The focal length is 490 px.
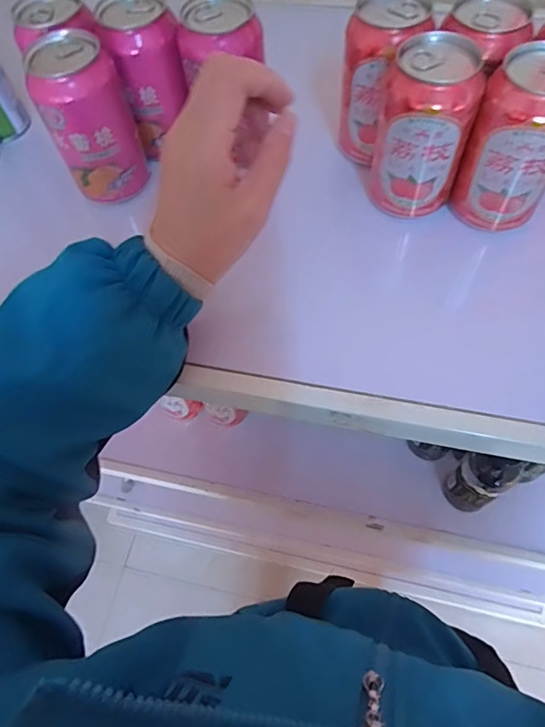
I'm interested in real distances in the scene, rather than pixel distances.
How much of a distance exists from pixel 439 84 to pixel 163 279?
0.216m

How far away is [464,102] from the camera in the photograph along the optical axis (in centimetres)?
31.7

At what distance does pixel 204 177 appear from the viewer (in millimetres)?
265

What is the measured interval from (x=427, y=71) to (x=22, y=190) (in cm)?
64.9

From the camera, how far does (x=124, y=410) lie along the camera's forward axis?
1.032 ft

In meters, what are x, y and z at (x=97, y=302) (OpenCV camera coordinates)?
(-0.097, -0.034, 0.274)

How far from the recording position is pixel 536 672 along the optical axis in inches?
47.80

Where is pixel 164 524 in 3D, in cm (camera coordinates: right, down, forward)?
(-29.6, 43.9, 134.6)

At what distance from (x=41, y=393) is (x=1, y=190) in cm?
57.4

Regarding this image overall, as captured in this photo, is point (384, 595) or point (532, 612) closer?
point (384, 595)

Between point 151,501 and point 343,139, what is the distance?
0.884 meters

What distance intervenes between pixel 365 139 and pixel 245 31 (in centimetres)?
11.8

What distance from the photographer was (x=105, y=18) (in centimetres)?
36.6

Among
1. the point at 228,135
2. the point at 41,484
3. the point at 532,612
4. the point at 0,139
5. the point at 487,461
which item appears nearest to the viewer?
the point at 228,135

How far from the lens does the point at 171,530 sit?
1.363 meters

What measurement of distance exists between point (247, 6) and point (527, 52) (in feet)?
0.641

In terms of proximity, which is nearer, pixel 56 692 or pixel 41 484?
pixel 56 692

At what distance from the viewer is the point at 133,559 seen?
4.471 feet

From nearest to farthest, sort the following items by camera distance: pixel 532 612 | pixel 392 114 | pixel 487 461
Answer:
pixel 392 114
pixel 487 461
pixel 532 612

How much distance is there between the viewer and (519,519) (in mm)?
754

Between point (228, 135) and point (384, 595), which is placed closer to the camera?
point (228, 135)

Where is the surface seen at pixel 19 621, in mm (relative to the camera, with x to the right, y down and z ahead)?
(-134, 137, 261)

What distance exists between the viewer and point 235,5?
0.358m
